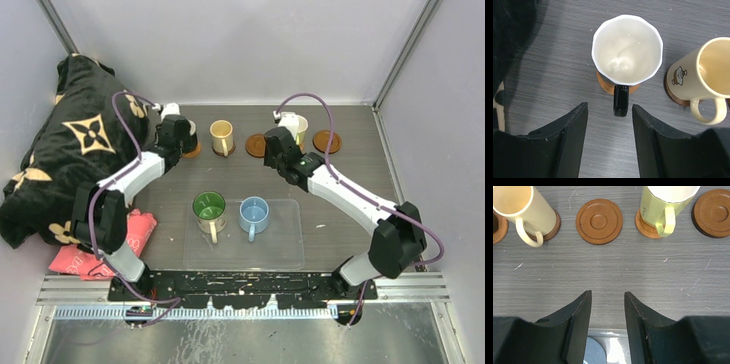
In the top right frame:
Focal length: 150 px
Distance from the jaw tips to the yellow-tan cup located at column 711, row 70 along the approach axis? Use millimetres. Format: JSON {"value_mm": 103}
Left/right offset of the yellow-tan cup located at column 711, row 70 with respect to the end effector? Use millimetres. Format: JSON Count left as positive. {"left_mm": -175}
